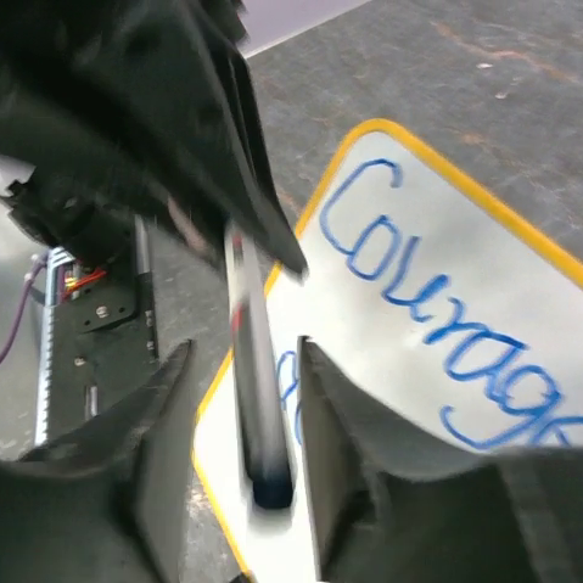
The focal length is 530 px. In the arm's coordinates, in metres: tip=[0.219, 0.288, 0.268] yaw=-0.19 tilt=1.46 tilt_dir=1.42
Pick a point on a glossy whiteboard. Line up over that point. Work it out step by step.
Glossy whiteboard: pixel (477, 329)
Going straight down, the gripper lands at: (248, 353)
Error right in the picture ≈ 0.069 m
Error up in the picture ≈ 0.036 m
Picture right, in the arm's axes = (cos(yaw), sin(yaw)) = (cos(-0.19), sin(-0.19)) = (0.982, -0.189)
Picture up, in the arm's axes = (-sin(yaw), cos(yaw)) = (0.189, 0.982)
Move = error right × picture right + error up × picture up = 0.069 × (0.982, -0.189) + 0.036 × (0.189, 0.982) = (0.075, 0.022) m
Target = tip + move = (0.219, 0.288) + (0.075, 0.022) = (0.294, 0.310) m
Distance to move = √(0.075² + 0.022²) = 0.078 m
Lined up to begin with (within 0.02 m)? 0.078 ≥ 0.02, so no
